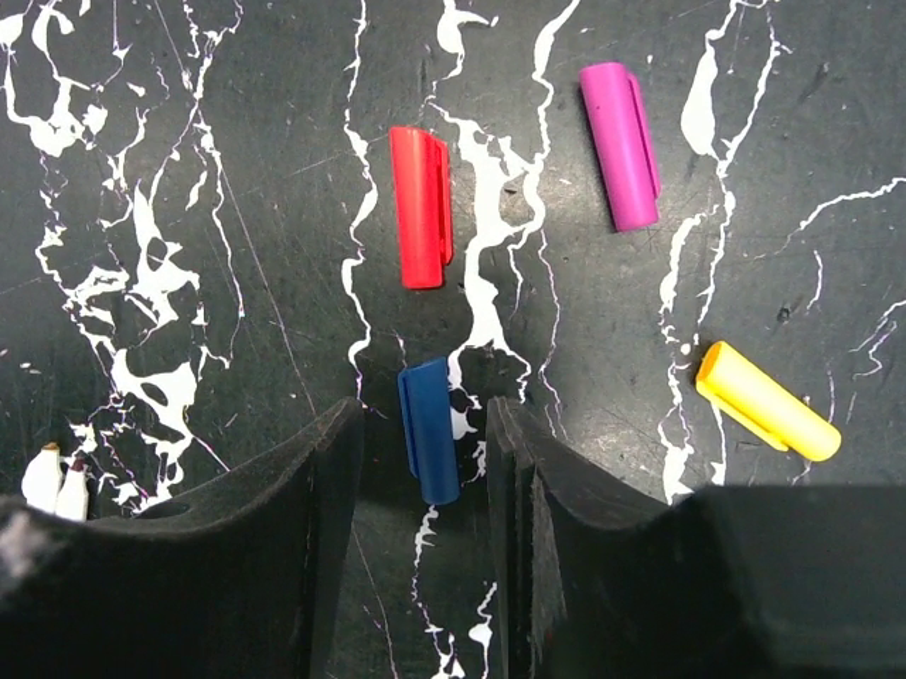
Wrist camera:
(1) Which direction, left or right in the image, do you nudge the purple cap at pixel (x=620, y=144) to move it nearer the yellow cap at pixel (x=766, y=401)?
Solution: right
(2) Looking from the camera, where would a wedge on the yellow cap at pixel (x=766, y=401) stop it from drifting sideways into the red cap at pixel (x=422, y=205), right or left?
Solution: left
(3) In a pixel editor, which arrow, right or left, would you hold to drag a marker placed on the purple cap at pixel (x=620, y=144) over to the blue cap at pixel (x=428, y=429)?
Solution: left
